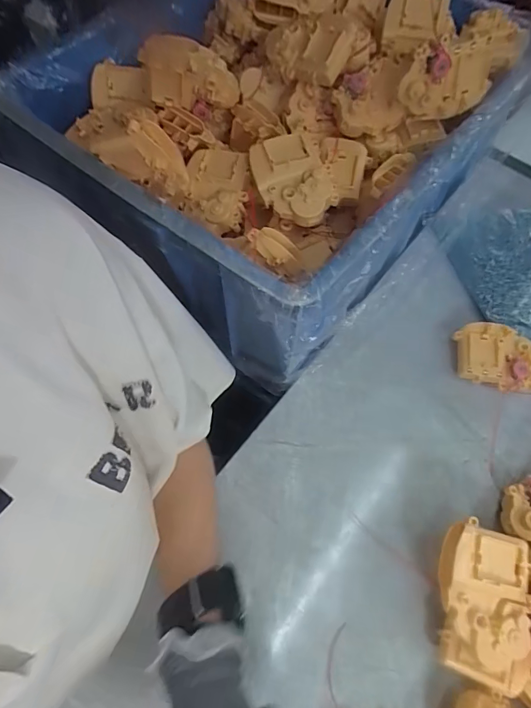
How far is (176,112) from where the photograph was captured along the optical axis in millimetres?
462

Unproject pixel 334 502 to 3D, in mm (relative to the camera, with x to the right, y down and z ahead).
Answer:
(70, 149, 413)

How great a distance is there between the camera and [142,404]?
0.261 meters

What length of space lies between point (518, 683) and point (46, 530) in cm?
38.2

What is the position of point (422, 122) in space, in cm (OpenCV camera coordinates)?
(17.9, -26.2, 45.7)

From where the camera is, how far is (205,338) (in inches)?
14.65

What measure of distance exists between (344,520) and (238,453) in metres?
0.125

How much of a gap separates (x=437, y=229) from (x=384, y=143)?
12.8cm

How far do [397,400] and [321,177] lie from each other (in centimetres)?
25.1

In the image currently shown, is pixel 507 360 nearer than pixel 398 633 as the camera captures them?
No

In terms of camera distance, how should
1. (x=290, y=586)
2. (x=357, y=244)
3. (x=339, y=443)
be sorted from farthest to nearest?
(x=339, y=443) → (x=290, y=586) → (x=357, y=244)

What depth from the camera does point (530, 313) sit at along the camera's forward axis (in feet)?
1.594

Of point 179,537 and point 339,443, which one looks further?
point 339,443

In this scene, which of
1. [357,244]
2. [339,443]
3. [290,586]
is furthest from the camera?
[339,443]

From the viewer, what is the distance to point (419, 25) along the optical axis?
1.531ft

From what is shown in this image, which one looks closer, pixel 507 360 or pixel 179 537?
pixel 179 537

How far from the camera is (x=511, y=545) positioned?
1.110 ft

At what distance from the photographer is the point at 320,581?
0.383m

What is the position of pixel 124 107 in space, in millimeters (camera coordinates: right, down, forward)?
(-154, -271, 460)

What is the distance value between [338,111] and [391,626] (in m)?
0.522

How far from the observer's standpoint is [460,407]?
0.459 metres

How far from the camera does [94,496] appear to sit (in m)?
0.230

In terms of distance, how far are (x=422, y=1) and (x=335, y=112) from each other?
14.9 centimetres
